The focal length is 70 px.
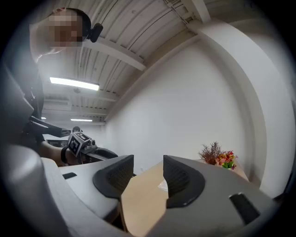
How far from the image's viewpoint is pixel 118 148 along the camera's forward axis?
2.503 m

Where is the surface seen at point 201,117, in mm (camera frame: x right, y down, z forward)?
(702, -15, 787)

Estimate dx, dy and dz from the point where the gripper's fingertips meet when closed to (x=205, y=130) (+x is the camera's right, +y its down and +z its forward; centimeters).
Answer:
(73.7, 9.2, 63.3)

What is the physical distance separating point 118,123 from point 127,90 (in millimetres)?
1321

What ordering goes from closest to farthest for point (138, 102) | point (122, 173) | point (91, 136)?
1. point (122, 173)
2. point (138, 102)
3. point (91, 136)

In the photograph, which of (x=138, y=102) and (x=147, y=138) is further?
(x=138, y=102)

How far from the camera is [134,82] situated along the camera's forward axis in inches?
69.28

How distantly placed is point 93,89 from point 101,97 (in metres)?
0.925

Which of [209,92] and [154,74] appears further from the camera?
[154,74]

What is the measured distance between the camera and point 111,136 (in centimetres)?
316.8

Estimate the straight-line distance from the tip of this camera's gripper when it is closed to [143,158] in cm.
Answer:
163.3

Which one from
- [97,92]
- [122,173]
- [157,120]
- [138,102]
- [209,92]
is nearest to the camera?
[122,173]

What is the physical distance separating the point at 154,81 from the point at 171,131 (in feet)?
3.563

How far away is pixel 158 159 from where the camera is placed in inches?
47.42

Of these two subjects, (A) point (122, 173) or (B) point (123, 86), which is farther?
(B) point (123, 86)

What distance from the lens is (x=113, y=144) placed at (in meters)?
2.856

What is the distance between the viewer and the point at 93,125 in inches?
161.96

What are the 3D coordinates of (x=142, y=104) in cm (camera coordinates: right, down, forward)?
(-15.0, -36.2, 164.9)

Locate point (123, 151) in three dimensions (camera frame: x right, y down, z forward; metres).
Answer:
(-0.865, 1.136, 2.188)

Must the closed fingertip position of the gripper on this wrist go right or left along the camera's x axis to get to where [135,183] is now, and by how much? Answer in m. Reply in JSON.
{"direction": "left", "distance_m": 0.116}

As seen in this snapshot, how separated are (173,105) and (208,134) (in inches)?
25.99

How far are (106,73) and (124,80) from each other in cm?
61.0

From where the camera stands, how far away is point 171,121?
3.634ft

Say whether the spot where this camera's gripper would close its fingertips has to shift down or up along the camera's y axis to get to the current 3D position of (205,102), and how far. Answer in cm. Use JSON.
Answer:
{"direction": "up", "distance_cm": 27.1}

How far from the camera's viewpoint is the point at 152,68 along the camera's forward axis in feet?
4.489

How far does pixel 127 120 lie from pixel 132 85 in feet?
3.410

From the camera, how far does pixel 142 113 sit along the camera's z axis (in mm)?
1627
